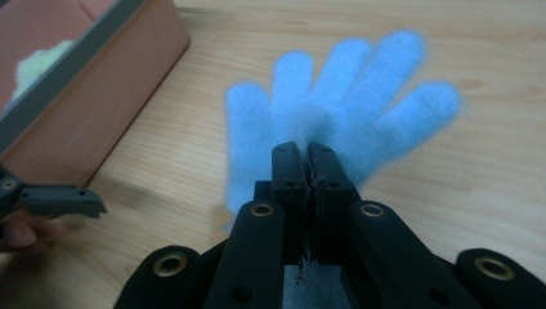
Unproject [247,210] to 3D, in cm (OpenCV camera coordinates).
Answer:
(-0.6, 1.4, 6.9)

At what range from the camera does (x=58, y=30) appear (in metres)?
0.35

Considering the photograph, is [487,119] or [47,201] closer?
[47,201]

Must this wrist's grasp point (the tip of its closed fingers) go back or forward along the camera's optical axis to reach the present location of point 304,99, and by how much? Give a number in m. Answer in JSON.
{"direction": "forward", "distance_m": 0.023}

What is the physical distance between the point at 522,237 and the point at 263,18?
0.31 m

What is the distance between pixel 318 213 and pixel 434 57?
0.23 metres

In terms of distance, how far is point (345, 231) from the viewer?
0.07 metres

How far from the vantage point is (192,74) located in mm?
300

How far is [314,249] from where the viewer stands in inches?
3.05

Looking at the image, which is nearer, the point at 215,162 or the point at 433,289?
the point at 433,289

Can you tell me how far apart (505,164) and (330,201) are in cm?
17.9

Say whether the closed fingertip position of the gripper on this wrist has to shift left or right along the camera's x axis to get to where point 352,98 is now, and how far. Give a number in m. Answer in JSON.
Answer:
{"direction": "right", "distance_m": 0.029}

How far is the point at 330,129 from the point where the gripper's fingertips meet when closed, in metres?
0.02

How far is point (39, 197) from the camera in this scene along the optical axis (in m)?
0.16

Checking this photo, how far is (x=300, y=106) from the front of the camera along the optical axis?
5.20 inches

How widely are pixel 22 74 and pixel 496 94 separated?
42.5 cm

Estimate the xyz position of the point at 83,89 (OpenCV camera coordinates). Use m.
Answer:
(-0.152, -0.052, 0.223)

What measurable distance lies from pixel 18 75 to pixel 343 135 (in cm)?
33.2

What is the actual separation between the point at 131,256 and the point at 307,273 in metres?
0.18

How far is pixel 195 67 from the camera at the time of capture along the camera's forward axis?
305 millimetres

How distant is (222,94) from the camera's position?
27.5cm

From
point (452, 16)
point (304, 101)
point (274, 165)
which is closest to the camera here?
point (274, 165)

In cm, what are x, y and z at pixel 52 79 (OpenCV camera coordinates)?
(-15.8, -5.4, 19.9)

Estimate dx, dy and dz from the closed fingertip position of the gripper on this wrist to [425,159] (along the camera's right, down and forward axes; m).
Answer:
(0.100, -0.003, 0.086)

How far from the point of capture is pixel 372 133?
0.396 feet

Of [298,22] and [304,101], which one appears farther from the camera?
[298,22]

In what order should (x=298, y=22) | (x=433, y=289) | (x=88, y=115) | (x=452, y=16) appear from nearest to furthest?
1. (x=433, y=289)
2. (x=88, y=115)
3. (x=452, y=16)
4. (x=298, y=22)
